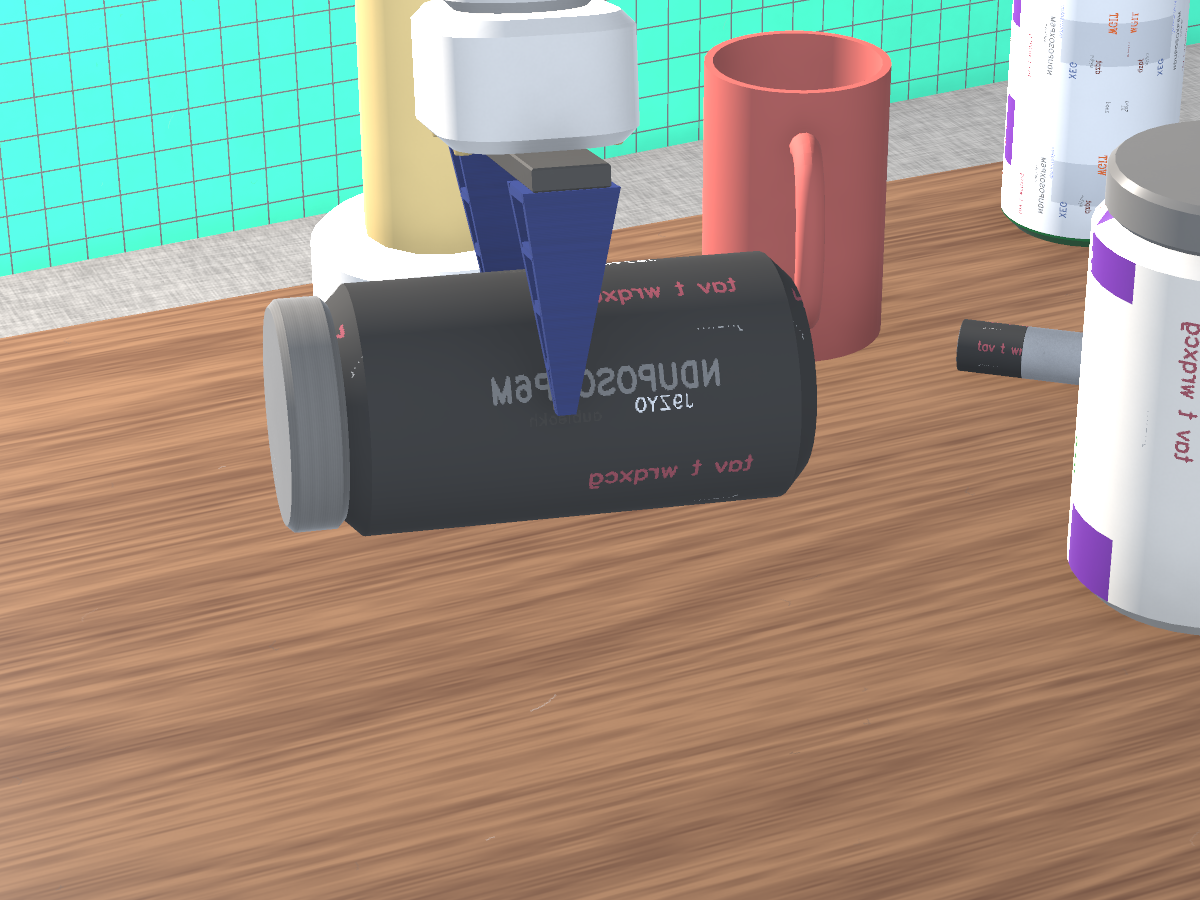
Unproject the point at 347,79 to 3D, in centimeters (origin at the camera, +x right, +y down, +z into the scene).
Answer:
(-28.7, -42.0, 335.6)

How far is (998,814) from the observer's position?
0.793m

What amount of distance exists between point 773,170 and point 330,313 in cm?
28.8

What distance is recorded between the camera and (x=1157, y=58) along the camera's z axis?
1.104 meters

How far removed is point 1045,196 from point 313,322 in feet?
1.479

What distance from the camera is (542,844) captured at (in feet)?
2.563

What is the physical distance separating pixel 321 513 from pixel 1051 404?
0.342 m

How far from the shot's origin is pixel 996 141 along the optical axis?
360.7 cm

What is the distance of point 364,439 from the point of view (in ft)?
2.457

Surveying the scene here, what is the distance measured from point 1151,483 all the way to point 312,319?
0.256 m

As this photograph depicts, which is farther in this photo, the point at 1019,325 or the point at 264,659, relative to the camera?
the point at 1019,325

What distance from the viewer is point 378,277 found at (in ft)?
3.395

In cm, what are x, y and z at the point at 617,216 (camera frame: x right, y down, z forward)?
(2.0, -26.8, 340.0)

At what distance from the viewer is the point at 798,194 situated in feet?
3.236

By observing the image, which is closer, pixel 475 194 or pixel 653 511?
pixel 475 194

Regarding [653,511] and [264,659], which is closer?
[264,659]

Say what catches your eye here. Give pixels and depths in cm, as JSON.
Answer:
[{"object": "mug", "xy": [802, 170], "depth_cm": 98.7}]

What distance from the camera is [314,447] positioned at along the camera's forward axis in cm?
74.8
